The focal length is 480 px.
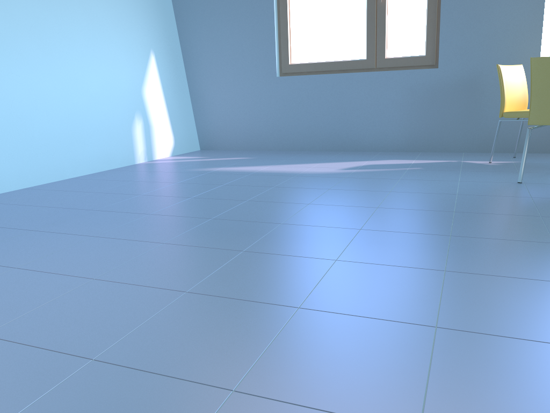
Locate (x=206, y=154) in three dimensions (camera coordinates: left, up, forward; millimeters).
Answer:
(679, 519, 4724)

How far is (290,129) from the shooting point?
4.66m

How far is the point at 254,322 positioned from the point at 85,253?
91 centimetres

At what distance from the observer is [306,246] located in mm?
1792

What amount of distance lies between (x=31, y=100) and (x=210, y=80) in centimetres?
198

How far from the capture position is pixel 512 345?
106cm

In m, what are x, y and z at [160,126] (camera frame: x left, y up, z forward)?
(1.08, 0.76, 4.48)

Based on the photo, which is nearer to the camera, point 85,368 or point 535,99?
point 85,368

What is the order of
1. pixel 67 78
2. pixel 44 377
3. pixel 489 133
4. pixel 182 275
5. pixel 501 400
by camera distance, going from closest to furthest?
pixel 501 400, pixel 44 377, pixel 182 275, pixel 67 78, pixel 489 133

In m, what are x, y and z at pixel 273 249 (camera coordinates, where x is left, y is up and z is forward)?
(0.01, -0.16, 1.77)

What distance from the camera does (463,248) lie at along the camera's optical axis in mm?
1706

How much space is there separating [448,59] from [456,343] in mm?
3456

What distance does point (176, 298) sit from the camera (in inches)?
54.3

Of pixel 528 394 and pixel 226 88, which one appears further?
pixel 226 88

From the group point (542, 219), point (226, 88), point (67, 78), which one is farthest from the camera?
point (226, 88)

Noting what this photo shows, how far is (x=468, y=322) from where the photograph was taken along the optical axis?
1168 mm

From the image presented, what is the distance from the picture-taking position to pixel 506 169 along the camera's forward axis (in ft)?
10.6

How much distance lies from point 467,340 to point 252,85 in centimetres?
397

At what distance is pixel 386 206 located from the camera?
2.35 meters

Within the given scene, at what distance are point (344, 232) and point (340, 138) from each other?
8.74 feet

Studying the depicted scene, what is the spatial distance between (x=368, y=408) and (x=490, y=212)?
5.16 ft

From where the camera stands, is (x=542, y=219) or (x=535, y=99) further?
(x=535, y=99)

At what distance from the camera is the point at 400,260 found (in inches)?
63.3
